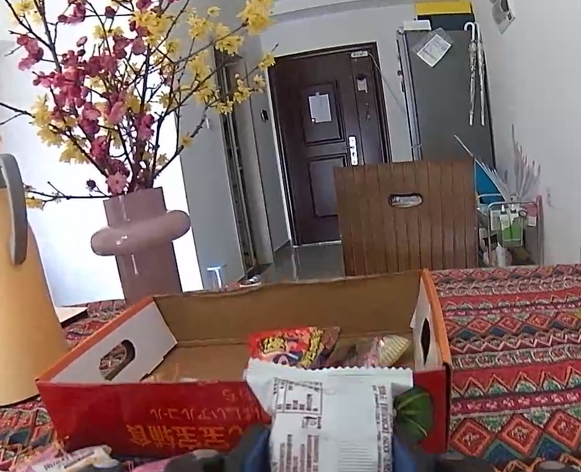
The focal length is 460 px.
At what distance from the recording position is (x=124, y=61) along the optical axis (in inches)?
21.68

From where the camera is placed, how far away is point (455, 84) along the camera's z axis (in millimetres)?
2828

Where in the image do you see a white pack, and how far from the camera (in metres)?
(328, 437), 0.113 metres

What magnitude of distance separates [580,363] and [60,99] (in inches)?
24.41

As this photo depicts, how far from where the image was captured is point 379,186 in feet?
4.129

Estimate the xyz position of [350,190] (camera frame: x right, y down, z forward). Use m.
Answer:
(0.165, -0.128, 1.281)

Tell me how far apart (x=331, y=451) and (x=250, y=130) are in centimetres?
413.9

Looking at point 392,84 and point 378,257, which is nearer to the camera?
point 378,257

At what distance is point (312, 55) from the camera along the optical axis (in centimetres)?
455.7

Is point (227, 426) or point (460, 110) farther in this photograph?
point (460, 110)

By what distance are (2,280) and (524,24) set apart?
209.4 cm

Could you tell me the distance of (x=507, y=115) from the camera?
2.324m

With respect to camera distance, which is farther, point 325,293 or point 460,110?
point 460,110

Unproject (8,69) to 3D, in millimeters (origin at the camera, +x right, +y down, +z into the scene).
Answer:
(-2221, -1430, 2983)

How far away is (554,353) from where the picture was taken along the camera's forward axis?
36.9 cm

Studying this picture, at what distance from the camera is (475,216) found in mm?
1154

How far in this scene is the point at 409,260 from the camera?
1.226 metres

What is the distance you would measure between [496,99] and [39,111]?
2.685 m
